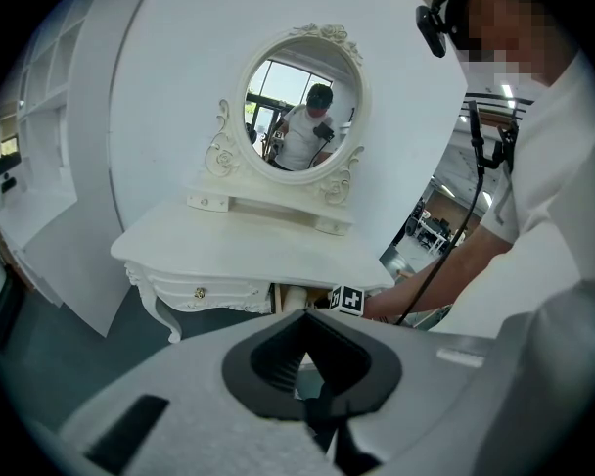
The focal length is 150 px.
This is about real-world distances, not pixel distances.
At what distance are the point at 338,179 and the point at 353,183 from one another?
10.4cm

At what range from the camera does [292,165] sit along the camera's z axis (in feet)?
2.058

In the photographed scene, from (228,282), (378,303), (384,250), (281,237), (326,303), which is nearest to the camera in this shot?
(378,303)

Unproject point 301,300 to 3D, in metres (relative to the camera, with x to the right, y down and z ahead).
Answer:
(0.013, 0.194, 0.439)

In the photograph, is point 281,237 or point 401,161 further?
point 401,161

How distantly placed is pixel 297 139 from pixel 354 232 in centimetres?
56.3

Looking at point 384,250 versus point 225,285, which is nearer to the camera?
point 225,285

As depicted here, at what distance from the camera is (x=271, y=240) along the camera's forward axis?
52.1cm

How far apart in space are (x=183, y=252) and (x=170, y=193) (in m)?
0.455

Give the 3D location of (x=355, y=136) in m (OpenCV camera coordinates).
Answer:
(0.254, -0.448, 0.553)

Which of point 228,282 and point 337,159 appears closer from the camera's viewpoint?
point 228,282

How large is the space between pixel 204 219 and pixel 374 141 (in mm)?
813

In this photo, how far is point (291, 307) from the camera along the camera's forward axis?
405 millimetres

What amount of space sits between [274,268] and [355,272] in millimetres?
302

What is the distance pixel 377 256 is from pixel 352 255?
625 mm

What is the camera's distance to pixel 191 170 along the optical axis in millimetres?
540

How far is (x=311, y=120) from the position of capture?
0.545m

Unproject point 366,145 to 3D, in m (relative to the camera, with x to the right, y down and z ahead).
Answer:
(0.324, -0.440, 0.596)

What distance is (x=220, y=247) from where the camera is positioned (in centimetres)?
41.5

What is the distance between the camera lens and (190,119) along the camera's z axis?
429mm

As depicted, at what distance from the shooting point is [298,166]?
2.071ft

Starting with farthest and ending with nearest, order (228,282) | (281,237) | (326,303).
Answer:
(281,237), (326,303), (228,282)

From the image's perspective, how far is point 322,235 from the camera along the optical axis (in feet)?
2.161
